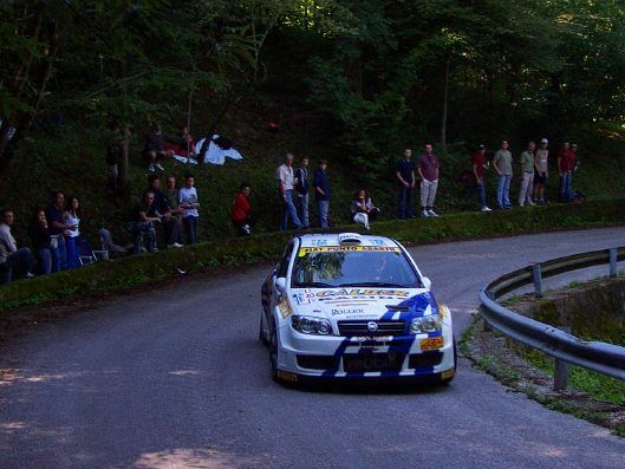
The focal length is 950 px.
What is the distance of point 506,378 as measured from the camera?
10.7 m

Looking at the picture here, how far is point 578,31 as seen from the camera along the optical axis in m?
35.4

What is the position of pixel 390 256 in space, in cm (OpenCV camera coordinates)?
(99, 28, 1192)

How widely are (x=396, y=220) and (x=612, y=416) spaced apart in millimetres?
17420

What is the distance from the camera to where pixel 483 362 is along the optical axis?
11.6 m

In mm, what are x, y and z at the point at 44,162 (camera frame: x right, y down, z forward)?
(-5730, -1535, 20478)

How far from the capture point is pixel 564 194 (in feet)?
103

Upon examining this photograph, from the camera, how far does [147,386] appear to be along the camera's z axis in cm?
1022

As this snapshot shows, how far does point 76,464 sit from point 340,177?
23.6m

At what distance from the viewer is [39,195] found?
22432 millimetres

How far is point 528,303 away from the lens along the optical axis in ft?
53.4

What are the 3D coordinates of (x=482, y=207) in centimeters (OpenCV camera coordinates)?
(518, -83, 2868)

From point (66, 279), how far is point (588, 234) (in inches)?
646

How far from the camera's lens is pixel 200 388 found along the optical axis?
1015 cm

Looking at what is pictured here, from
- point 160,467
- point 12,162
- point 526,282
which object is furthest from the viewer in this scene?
point 12,162

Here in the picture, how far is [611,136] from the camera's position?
4065 centimetres

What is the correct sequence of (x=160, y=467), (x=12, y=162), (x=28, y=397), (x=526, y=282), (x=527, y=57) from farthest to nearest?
(x=527, y=57) > (x=12, y=162) > (x=526, y=282) > (x=28, y=397) > (x=160, y=467)

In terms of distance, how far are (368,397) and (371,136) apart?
21.4 metres

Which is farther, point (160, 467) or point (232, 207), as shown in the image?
point (232, 207)

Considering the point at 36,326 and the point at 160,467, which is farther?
the point at 36,326

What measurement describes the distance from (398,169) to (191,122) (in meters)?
7.71

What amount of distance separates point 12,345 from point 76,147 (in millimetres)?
9052

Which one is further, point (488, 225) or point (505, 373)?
point (488, 225)
